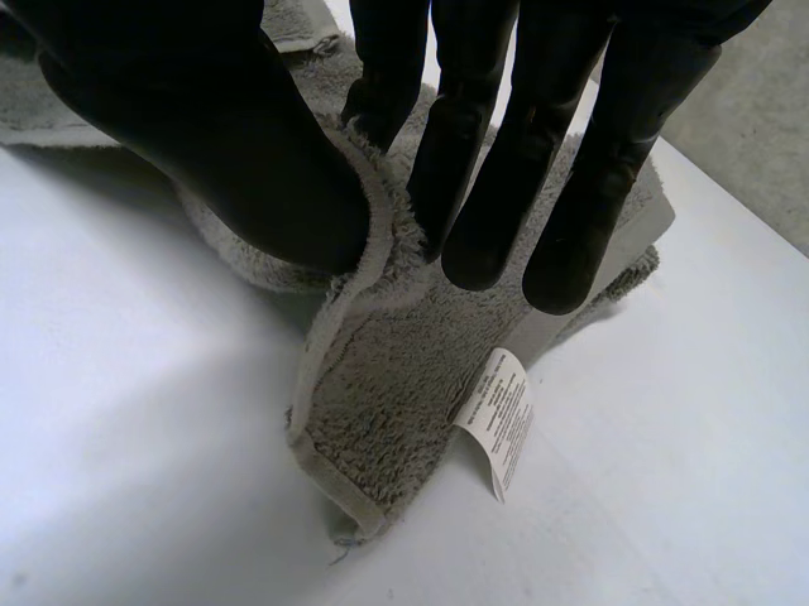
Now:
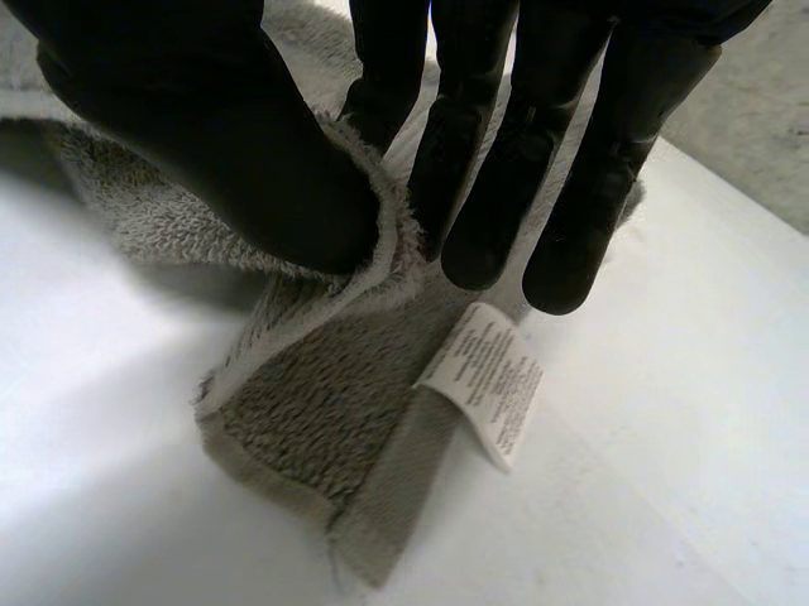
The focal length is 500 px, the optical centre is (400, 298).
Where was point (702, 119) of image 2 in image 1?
[743, 154]
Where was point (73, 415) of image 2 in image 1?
[180, 431]
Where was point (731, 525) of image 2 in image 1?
[699, 561]
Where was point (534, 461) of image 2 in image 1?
[532, 492]
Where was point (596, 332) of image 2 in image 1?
[602, 377]
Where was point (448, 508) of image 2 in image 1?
[457, 525]
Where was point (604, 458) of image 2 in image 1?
[594, 494]
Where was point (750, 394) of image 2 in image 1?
[741, 443]
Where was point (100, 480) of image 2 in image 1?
[199, 483]
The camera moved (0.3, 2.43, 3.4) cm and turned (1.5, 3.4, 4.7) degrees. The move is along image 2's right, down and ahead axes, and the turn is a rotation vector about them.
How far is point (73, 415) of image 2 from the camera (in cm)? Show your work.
In image 1: (180, 431)
Lens distortion: small
Without the rotation = (180, 431) rotated by (-1.5, -3.4, -4.7) degrees = (154, 469)
Disparity in x = 154 − 73 = 81 px
Pixels from centre = 154 − 400 = -246 px
Depth = (focal length × move right − pixels from centre × move ahead) / disparity = (500 × 0.3 − (-246) × 3.4) / 81 = (150 − (-836.4)) / 81 = 986.4 / 81 = 12.2 cm
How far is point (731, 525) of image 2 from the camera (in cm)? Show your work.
In image 1: (699, 561)
Lens distortion: small
Without the rotation = (699, 561) rotated by (-1.5, -3.4, -4.7) degrees = (684, 545)
Disparity in x = 684 − 731 = -47 px
Pixels from centre = 684 − 400 = 284 px
Depth = (focal length × move right − pixels from centre × move ahead) / disparity = (500 × 0.3 − 284 × 3.4) / (-47) = (150 − 965.6) / (-47) = -815.6 / (-47) = 17.4 cm
